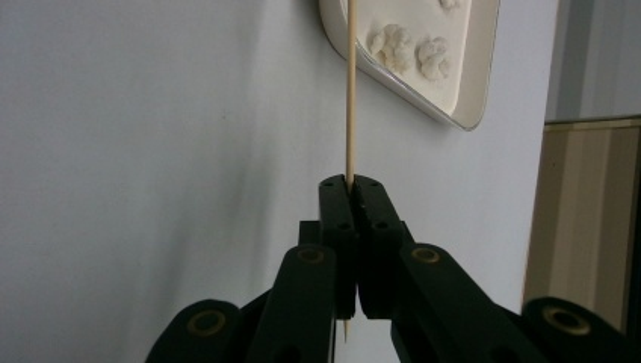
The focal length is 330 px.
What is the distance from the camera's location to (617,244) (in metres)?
1.124

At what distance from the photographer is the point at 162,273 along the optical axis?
101 millimetres

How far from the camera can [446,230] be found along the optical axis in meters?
0.234

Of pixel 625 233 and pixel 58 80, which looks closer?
pixel 58 80

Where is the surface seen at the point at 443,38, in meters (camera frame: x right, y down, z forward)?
(0.072, -0.083, 0.190)

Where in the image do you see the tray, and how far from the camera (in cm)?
(483, 68), 22.4 cm

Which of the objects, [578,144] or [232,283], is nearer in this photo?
[232,283]

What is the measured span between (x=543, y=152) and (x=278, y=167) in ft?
4.966

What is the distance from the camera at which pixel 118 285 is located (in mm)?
92

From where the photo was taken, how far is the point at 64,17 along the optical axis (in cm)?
8.1

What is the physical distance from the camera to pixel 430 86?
201 mm

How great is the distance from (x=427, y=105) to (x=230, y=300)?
132mm

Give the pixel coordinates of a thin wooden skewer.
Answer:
(349, 91)

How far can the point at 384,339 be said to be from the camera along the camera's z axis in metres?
0.187

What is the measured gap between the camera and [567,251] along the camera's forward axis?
48.24 inches

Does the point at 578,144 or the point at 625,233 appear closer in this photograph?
the point at 625,233

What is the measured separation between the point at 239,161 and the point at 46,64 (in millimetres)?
58

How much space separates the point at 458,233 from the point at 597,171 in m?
1.313

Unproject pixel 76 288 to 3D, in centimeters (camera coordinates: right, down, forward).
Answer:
(-6.4, 2.8, 8.6)
